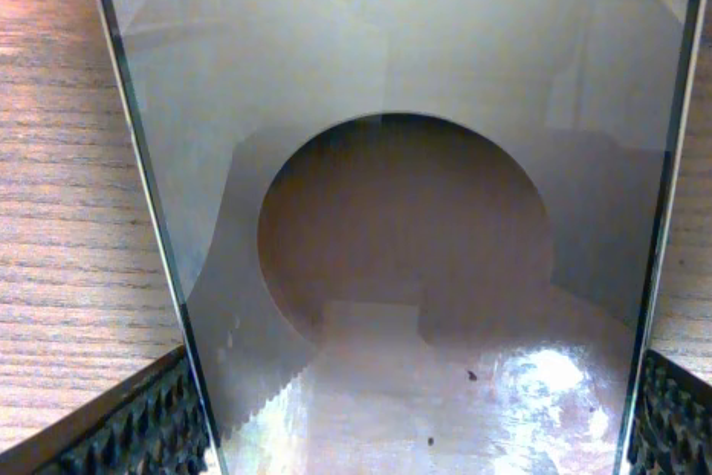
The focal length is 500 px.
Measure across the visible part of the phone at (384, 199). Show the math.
True span ≈ 7.7 cm
Edges: (148, 199), (671, 199)
Span in the image = 671 − 148 = 523 px
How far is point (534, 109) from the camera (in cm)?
6.8
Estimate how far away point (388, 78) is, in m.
0.066
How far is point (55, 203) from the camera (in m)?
0.084
